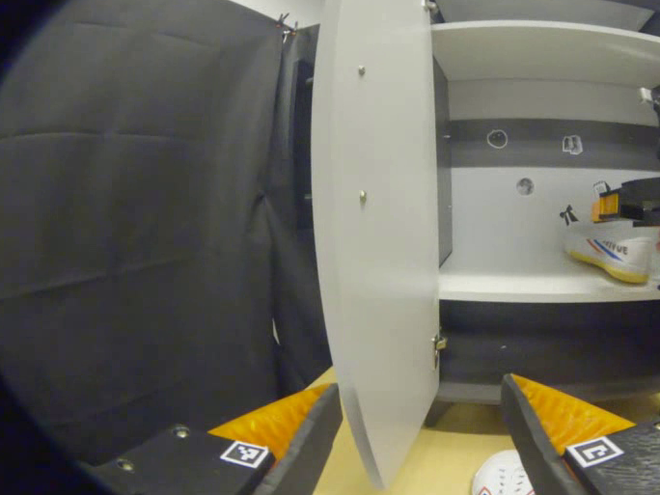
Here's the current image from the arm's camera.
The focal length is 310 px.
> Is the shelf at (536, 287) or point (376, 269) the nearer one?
point (376, 269)
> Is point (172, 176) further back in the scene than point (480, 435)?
yes
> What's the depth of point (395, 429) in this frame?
approx. 269 mm
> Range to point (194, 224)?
approx. 975 mm
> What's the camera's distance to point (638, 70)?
approx. 237 mm
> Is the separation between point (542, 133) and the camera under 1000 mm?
yes
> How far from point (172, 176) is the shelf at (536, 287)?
approx. 1041 mm
